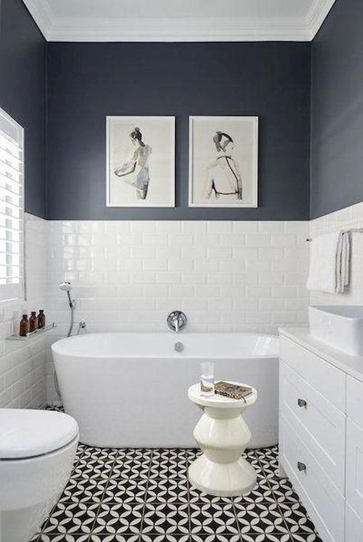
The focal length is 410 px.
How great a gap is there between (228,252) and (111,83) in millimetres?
1839

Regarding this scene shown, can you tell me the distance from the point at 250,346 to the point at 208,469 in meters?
1.34

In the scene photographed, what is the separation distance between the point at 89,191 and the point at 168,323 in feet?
4.50

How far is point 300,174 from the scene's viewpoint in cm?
363

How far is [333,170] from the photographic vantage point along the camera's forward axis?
3.08 m

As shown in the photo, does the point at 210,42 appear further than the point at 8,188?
Yes

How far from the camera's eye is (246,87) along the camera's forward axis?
361cm

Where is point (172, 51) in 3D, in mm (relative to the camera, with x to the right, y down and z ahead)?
(-77, -1949, 3590)

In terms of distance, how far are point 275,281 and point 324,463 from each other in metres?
2.07

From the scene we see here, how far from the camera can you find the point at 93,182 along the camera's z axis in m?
3.62

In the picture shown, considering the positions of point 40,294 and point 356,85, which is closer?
point 356,85

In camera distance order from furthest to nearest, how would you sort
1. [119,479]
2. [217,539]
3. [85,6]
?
[85,6] → [119,479] → [217,539]

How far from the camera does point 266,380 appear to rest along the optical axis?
9.08 feet

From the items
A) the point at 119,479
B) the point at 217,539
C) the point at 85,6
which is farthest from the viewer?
the point at 85,6

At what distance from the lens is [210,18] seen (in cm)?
343

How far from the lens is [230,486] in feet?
7.45

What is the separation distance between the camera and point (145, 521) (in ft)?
6.73

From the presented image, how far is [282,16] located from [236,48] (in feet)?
1.45

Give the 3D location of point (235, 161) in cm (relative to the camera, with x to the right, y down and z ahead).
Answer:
(48, -97, 359)

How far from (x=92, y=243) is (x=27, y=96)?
50.0 inches

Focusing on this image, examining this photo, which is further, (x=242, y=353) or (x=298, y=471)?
(x=242, y=353)

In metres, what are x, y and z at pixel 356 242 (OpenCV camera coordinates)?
(1.12, -0.18, 2.59)

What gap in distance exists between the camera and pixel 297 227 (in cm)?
364
